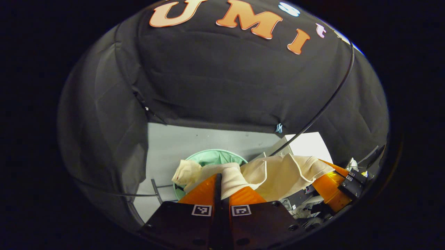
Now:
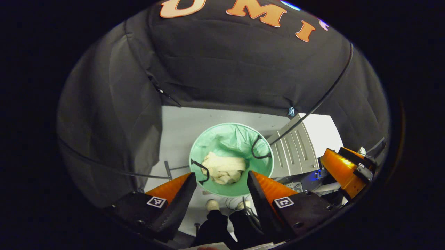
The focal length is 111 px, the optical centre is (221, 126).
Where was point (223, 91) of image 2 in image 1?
[209, 110]
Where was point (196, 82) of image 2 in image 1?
[182, 100]
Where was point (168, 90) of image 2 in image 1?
[153, 107]
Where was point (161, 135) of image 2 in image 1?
[147, 153]
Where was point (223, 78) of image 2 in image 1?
[209, 97]
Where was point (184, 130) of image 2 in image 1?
[170, 148]
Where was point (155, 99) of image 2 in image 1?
[141, 116]
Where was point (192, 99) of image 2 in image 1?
[178, 117]
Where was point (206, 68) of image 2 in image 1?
[192, 86]
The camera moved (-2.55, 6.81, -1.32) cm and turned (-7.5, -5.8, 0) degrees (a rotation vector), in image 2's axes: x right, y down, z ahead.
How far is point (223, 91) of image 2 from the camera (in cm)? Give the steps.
Same point in image 1: (209, 110)
Lens distortion: too large to triangulate
Depth by eye ≈ 90.3 cm
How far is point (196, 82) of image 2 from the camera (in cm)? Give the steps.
Same point in image 1: (182, 100)
Lens distortion: too large to triangulate
Depth by eye ≈ 80.7 cm
